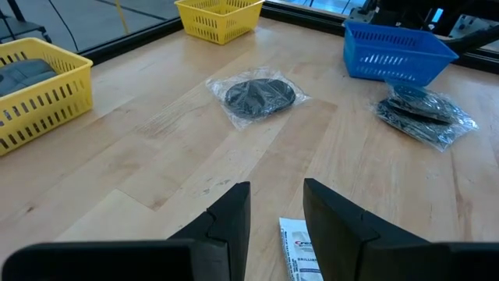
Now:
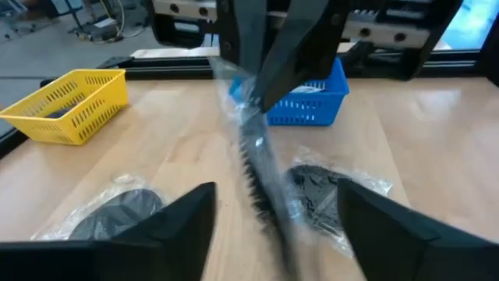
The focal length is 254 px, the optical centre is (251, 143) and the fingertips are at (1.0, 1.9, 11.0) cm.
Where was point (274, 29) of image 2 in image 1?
out of view
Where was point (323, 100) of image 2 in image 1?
[427, 61]
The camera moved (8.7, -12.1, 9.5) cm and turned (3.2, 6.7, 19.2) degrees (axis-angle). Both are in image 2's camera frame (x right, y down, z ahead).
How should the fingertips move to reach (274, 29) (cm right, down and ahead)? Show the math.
Match in image 1: out of view, so can't triangulate
Depth by eye ≈ 12.0 cm
Right of the camera = (x − centre x) × depth / focal length = (274 − 251) × 12.0 / 254 = 1.1 cm
Down from the camera = (y − centre y) × depth / focal length = (29 − 143) × 12.0 / 254 = -5.4 cm
From the fingertips = (right, down, depth) − fingertips = (1.1, -5.4, 12.0) − (1.0, 1.9, 11.0) = (0.1, -7.3, 1.0) cm
Would the fingertips close on that exact spot? no
